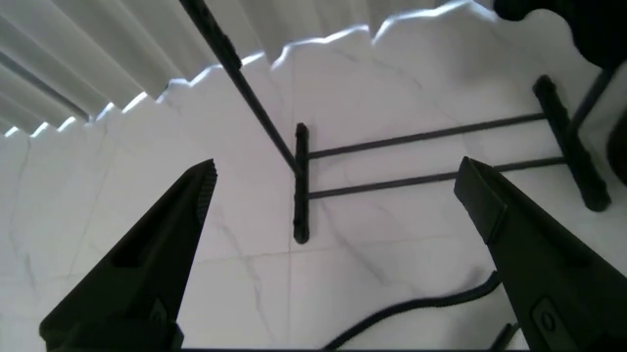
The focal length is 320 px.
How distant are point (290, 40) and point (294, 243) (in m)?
0.861

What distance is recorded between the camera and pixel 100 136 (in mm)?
1373

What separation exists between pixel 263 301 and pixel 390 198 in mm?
439

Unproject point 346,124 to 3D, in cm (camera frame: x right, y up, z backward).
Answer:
(11.5, 17.3, -104.7)

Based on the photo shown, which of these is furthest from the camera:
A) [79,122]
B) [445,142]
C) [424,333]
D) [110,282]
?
[79,122]

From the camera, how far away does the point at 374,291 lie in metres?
0.776

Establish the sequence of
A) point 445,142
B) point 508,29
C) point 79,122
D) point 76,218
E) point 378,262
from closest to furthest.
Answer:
point 378,262
point 445,142
point 508,29
point 76,218
point 79,122

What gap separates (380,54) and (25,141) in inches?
65.85

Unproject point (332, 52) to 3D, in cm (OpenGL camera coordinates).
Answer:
(8.2, 48.4, -123.1)

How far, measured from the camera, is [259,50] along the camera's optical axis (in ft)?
4.327

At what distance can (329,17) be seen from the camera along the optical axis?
48.80 inches

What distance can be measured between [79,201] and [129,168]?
0.227m

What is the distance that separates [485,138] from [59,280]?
141.4 centimetres

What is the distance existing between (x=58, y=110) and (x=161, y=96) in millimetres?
495

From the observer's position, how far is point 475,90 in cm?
97.0

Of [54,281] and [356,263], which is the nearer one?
[356,263]

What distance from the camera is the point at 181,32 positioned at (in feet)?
4.084

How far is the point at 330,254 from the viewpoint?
851mm

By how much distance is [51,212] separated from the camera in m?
1.225

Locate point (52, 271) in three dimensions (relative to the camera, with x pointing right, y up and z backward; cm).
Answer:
(-88.8, -32.3, -108.5)

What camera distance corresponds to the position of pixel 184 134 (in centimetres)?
123.9

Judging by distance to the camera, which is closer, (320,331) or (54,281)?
(320,331)

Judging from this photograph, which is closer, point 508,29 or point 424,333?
point 424,333
